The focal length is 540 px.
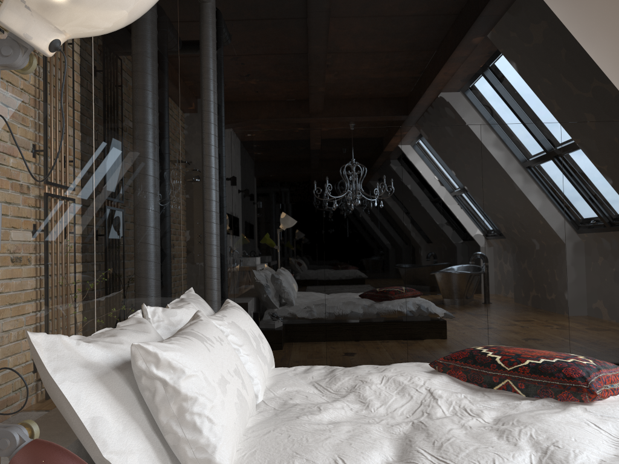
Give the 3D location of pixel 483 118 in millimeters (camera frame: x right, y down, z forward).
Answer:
(1439, -944, 4440)

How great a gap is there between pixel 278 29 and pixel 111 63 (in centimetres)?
242

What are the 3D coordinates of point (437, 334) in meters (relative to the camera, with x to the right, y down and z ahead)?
(1.05, 0.84, 4.38)

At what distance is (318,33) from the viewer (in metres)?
4.47

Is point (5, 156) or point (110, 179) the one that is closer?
point (5, 156)

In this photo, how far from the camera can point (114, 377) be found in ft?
4.42

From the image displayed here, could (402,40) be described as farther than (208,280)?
Yes

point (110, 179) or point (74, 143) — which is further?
point (110, 179)

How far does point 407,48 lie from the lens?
176 inches

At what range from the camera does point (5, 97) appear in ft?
4.97

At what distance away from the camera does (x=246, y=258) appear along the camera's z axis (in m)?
4.41

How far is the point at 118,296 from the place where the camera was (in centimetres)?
235

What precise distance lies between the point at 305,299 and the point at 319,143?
1.29 metres

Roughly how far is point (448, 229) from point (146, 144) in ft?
8.52

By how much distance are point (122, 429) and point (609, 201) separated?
4.34 meters

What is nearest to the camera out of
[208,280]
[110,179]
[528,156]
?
[110,179]

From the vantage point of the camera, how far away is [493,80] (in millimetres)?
4450

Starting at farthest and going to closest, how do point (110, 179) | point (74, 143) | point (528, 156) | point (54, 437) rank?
point (528, 156) > point (110, 179) > point (74, 143) > point (54, 437)

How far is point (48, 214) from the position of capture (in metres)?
1.74

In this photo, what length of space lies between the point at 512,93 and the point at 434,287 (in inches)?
68.2

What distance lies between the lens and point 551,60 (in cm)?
445

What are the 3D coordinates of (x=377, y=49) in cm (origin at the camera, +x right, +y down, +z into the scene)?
(57, -152, 446)

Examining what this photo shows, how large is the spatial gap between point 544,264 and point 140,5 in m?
4.21
